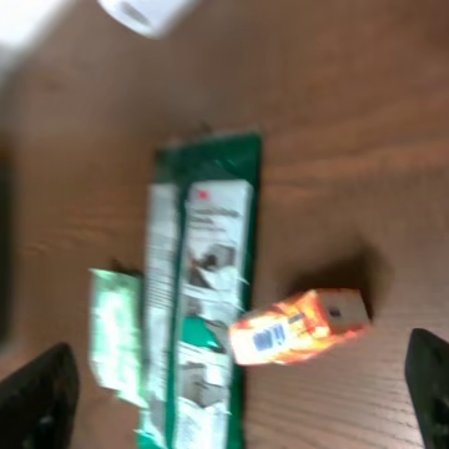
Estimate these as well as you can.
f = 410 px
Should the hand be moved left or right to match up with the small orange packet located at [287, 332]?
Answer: right
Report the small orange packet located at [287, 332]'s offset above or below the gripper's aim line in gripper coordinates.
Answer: 8.0 cm down
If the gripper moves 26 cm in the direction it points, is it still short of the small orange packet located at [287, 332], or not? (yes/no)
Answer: no
